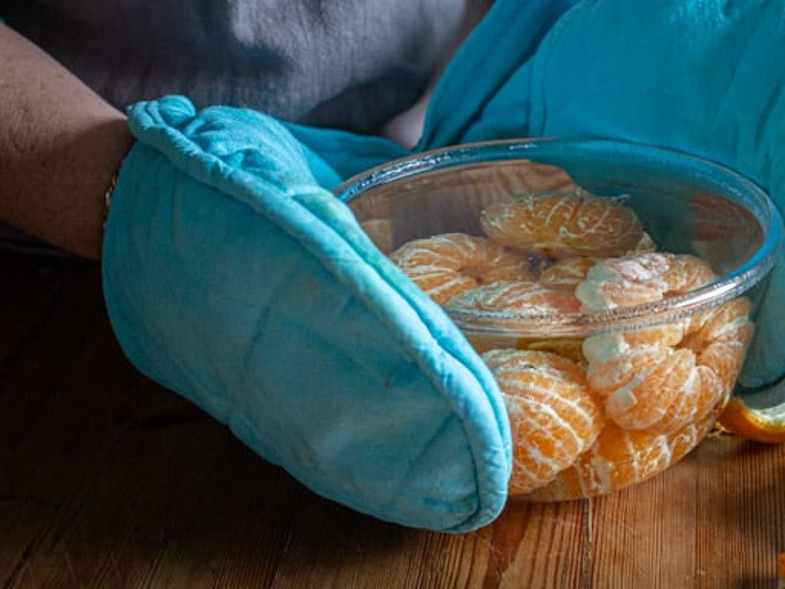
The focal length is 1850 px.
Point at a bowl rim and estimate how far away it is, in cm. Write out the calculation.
Pixel: (614, 315)
Endpoints: (335, 192), (776, 259)
Size in pixels = sqrt((776 - 335)^2 + (259 - 192)^2) = 446 px
Physical size ≈ 19.2 cm
Depth = focal length * physical size / size in pixels = 1850 * 19.2 / 446 = 79.6 cm
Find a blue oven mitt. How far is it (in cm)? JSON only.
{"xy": [722, 105], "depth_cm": 87.5}
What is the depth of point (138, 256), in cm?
76.8
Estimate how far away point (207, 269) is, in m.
0.732
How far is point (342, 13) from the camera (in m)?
0.968
